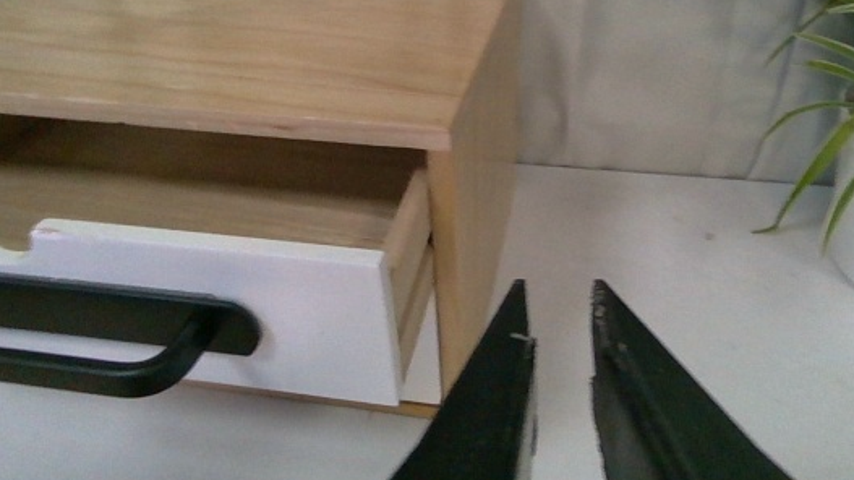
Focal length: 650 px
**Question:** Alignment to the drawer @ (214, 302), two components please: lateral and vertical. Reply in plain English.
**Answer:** The offset is 0.115 m to the left and 0.105 m down.

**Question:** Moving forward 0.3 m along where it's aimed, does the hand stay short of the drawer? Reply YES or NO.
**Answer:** NO.

